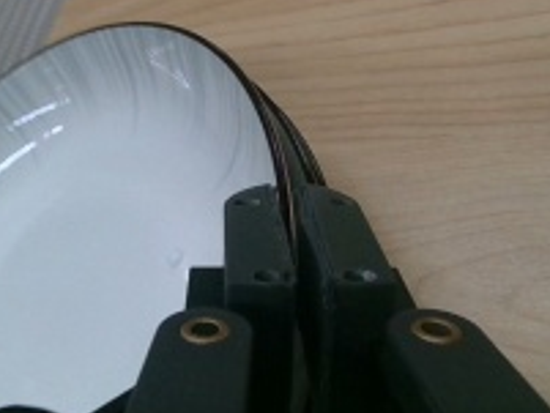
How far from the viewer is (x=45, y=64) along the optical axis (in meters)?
0.186

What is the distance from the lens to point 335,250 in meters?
0.083

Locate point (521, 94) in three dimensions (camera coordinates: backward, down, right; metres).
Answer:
(-0.158, -0.029, 0.064)

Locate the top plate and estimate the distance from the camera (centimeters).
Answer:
(67, 228), 18.8 centimeters

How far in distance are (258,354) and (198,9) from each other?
19.5 centimetres

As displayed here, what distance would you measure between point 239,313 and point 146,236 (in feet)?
0.324

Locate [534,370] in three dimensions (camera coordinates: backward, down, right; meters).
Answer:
(-0.130, 0.035, 0.055)

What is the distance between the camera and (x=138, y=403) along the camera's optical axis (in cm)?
5.7

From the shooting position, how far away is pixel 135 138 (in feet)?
0.589

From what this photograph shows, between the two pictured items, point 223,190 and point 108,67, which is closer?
point 223,190

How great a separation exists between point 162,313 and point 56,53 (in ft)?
0.295

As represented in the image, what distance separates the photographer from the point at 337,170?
17.6 centimetres

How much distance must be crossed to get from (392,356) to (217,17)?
0.190 metres

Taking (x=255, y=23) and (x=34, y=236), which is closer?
(x=34, y=236)

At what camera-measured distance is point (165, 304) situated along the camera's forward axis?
0.159 meters

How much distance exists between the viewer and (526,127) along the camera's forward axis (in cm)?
15.4

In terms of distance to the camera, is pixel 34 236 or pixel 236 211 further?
pixel 34 236

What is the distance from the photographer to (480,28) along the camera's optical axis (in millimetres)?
173
